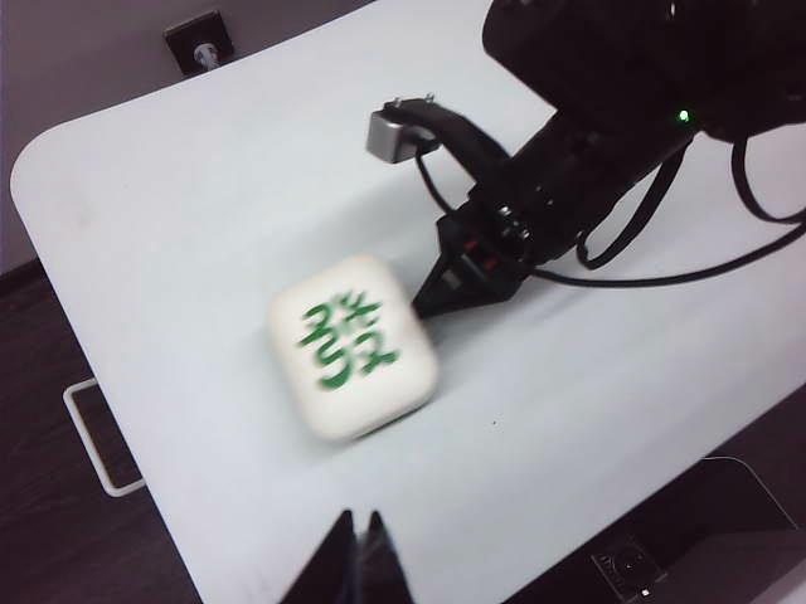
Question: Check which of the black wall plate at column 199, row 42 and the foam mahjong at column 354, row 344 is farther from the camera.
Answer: black wall plate

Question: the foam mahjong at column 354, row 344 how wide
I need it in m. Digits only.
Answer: 0.086

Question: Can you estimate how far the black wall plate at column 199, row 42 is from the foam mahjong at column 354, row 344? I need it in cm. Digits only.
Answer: 70.7

